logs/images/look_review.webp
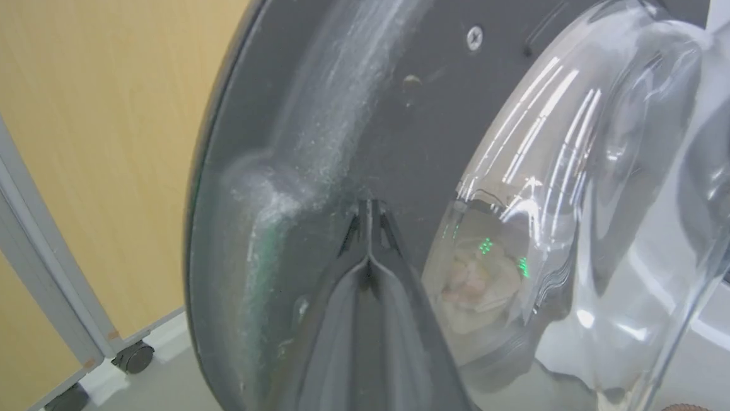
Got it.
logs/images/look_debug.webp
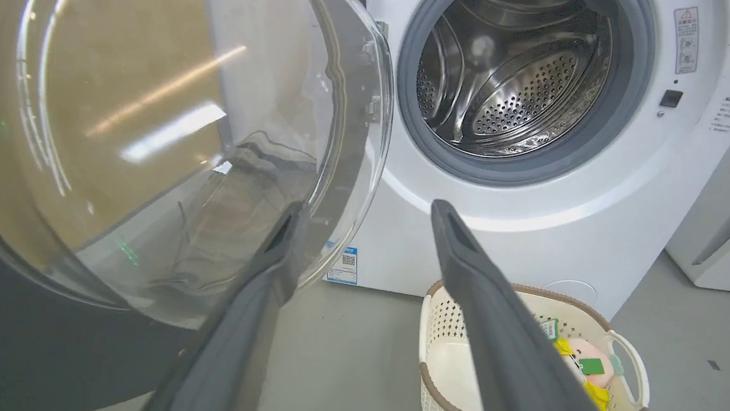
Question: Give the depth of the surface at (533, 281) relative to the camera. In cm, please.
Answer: About 57.4 cm

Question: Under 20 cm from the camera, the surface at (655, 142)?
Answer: No

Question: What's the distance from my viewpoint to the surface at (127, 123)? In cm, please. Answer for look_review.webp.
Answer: About 50.1 cm

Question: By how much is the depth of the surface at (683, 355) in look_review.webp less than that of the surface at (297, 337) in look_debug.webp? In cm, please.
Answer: 20.9 cm

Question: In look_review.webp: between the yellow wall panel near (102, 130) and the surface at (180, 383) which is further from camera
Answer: The surface at (180, 383)

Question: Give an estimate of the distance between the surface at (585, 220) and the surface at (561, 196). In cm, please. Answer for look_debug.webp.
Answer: About 5.3 cm

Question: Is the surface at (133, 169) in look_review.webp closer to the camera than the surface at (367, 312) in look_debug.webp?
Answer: Yes

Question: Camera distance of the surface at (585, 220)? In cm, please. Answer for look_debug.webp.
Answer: About 48.3 cm

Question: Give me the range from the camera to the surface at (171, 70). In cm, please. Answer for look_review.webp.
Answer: About 50.7 cm

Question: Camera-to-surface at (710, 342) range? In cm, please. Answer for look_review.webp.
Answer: About 39.0 cm

